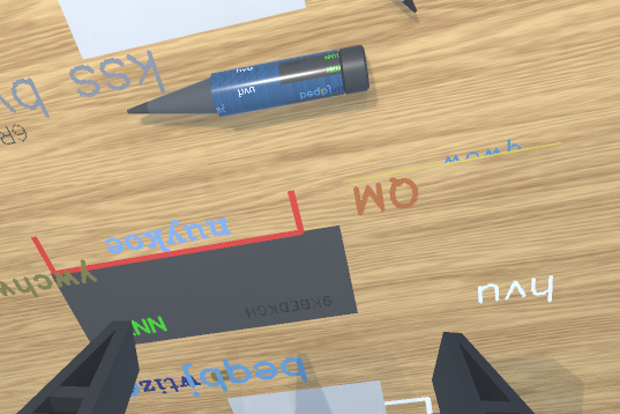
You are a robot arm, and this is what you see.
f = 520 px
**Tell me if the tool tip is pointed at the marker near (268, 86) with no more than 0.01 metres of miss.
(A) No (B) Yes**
A

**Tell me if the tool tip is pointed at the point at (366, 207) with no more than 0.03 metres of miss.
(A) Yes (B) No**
B

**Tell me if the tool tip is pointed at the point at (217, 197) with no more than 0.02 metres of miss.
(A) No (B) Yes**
A

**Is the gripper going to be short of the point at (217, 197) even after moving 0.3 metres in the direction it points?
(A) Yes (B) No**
B

